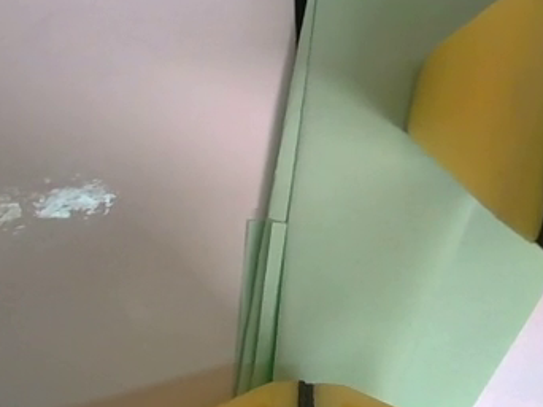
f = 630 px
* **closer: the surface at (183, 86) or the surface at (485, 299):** The surface at (183, 86).
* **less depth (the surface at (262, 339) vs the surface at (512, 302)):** The surface at (262, 339).
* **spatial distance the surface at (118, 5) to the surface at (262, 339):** 54 millimeters.
